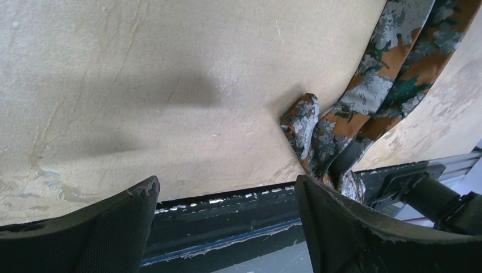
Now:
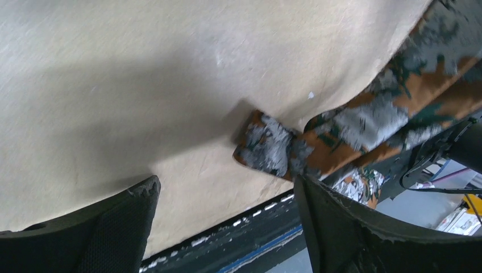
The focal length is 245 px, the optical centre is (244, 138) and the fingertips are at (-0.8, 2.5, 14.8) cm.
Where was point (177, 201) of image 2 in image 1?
[220, 152]
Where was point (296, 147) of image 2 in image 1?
[322, 126]
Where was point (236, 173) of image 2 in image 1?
[267, 146]
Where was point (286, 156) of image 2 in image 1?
[311, 137]
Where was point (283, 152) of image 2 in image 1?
[313, 135]
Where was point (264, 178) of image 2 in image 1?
[282, 160]
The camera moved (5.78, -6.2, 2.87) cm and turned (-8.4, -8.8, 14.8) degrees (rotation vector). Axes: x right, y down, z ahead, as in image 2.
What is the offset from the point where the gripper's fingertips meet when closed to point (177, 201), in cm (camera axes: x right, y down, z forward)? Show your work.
Same point in image 1: (220, 152)
Lens distortion: small
Without the rotation = (220, 152) rotated by (8.4, 8.8, -14.8) degrees = (257, 117)
Parallax in y = 117 - 201 = -84 px
Pixels from centre = 117 - 138 = -21 px
Depth = (focal length · move down - pixels from centre · move ahead) / parallax = (245 · (-6.2) - (-21) · 2.87) / (-84) = (-1519 - (-60.27)) / (-84) = -1458.73 / (-84) = 17.4 cm
Right of the camera = (x - centre x) · depth / focal length = (177 - 244) · 17.4 / 245 = -4.8 cm
Down from the camera = (y - centre y) · depth / focal length = (201 - 138) · 17.4 / 245 = 4.5 cm
From the fingertips = (right, down, depth) - fingertips = (-4.8, 4.5, 17.4) - (-0.8, 2.5, 14.8) = (-4.0, 2.0, 2.6) cm
Between the fingers? no
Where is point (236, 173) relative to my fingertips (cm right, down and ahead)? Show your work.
Same point in image 1: (267, 146)
Lens distortion: small
Without the rotation = (267, 146) rotated by (8.4, 8.8, -14.8) degrees = (302, 99)
Parallax in y = 99 - 173 = -74 px
Pixels from centre = 99 - 138 = -39 px
Depth = (focal length · move down - pixels from centre · move ahead) / parallax = (245 · (-6.2) - (-39) · 2.87) / (-74) = (-1519 - (-111.93)) / (-74) = -1407.07 / (-74) = 19.0 cm
Right of the camera = (x - centre x) · depth / focal length = (236 - 244) · 19.0 / 245 = -0.6 cm
Down from the camera = (y - centre y) · depth / focal length = (173 - 138) · 19.0 / 245 = 2.7 cm
From the fingertips = (right, down, depth) - fingertips = (-0.6, 2.7, 19.0) - (-0.8, 2.5, 14.8) = (0.2, 0.2, 4.2) cm
Between the fingers? no
